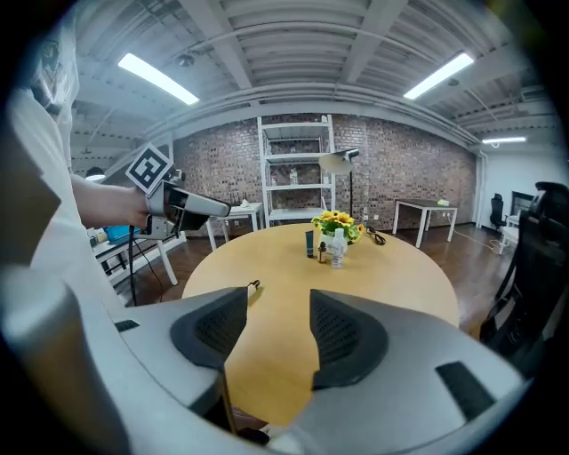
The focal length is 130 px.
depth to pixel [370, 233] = 27.9 inches.
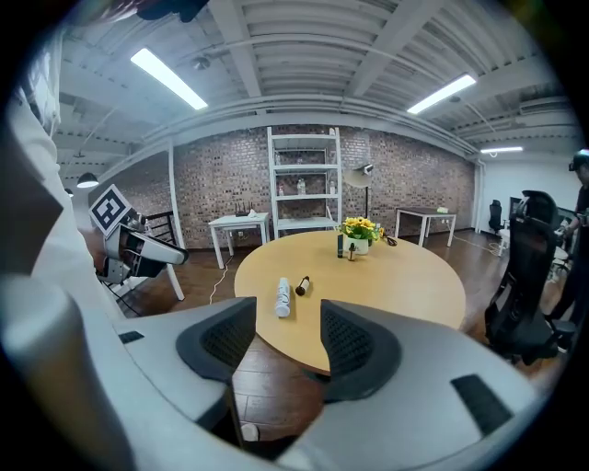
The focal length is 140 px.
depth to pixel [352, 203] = 101.9 inches.
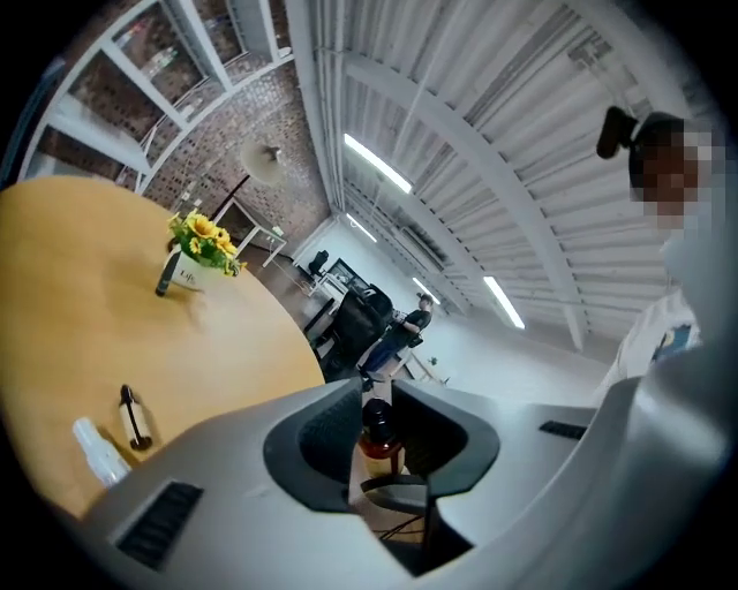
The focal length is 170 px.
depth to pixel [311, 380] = 19.4 inches.
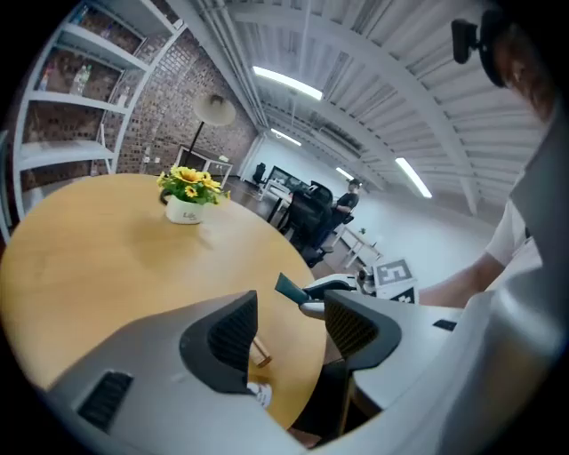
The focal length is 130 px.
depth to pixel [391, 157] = 96.1 inches.
